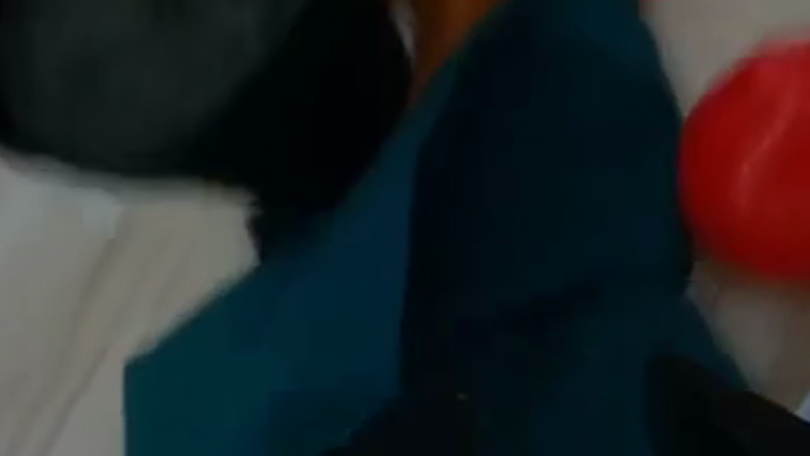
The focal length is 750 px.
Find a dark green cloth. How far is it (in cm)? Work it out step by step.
Position in the image: (494, 267)
Opposite edges: (204, 309), (699, 320)
Apparent size = sqrt((699 - 204)^2 + (320 - 309)^2) = 495 px
True size: about 15.4 cm
Distance from the camera = focal length * true size / apparent size = 750 * 15.4 / 495 = 23.3 cm
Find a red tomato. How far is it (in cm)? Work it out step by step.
Position in the image: (797, 126)
Opposite edges: (793, 42), (793, 281)
Apparent size = 281 - 42 = 239 px
True size: about 6.0 cm
Distance from the camera = focal length * true size / apparent size = 750 * 6.0 / 239 = 18.8 cm
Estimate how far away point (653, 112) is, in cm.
21.4
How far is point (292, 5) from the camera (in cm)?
16.3
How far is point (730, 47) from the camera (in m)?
0.238
